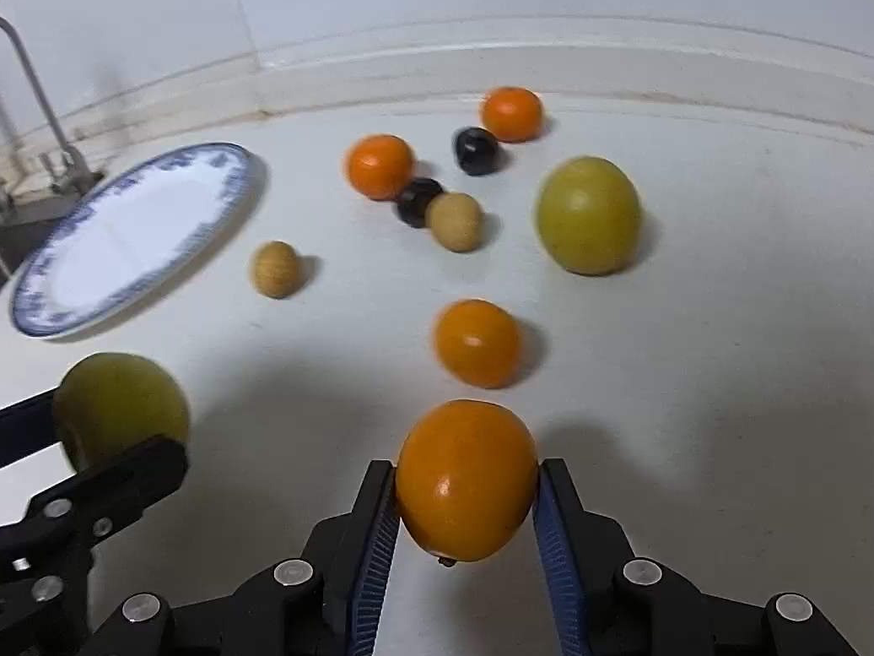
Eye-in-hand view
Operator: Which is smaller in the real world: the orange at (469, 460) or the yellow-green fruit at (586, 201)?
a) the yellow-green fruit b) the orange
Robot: b
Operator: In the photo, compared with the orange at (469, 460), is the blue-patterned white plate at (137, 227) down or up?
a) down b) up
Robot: b
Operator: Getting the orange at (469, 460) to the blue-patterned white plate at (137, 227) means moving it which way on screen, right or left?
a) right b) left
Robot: b
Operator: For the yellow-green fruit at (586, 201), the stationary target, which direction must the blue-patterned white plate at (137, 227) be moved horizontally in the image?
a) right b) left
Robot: a
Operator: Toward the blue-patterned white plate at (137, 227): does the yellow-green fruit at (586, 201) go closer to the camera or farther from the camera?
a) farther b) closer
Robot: a
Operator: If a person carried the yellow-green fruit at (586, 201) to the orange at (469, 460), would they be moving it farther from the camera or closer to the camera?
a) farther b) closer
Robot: b
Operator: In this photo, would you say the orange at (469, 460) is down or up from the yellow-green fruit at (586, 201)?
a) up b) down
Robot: b
